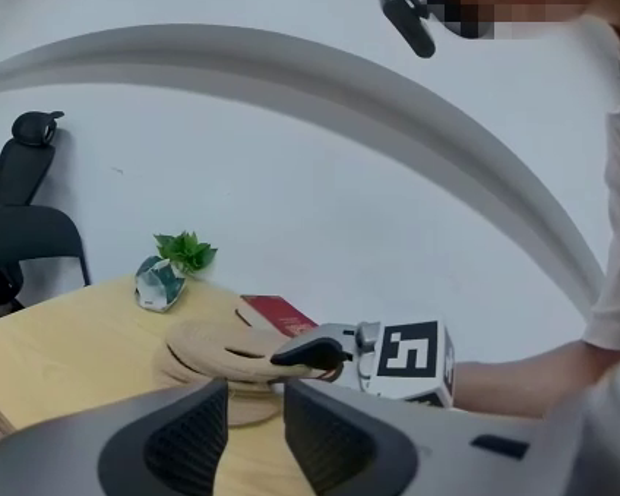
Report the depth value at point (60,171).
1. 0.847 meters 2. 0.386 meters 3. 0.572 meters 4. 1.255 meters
3
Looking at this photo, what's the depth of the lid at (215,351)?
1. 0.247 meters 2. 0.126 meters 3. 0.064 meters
1
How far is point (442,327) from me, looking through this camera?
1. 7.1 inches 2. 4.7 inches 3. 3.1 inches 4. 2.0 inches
1
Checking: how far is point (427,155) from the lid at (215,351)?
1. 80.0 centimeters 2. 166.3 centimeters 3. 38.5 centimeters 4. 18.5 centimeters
1
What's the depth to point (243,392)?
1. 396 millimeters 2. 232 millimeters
2
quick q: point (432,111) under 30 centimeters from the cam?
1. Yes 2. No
2
